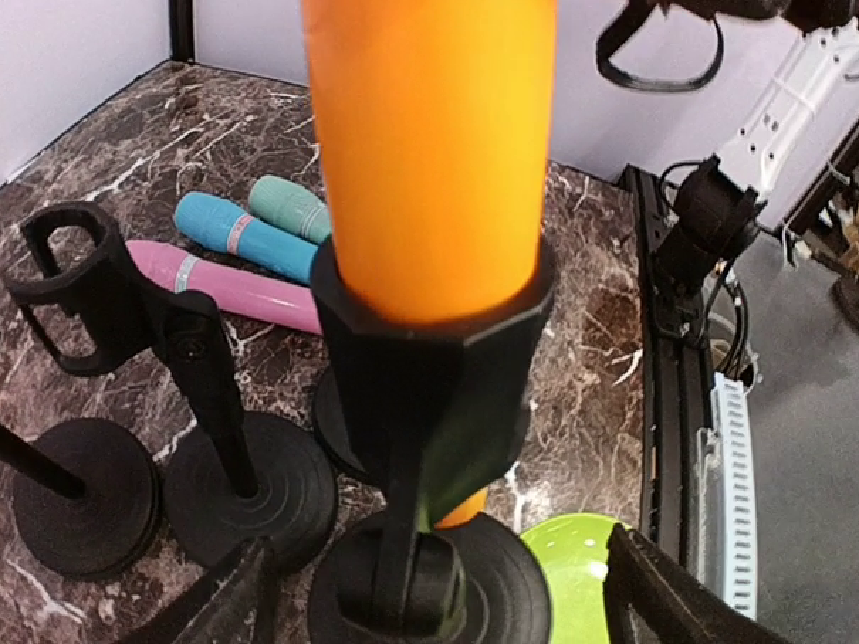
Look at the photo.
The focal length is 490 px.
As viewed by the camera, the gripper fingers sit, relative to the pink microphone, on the right.
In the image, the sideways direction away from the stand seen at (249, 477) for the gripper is right.
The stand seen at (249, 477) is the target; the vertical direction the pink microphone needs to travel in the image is down.
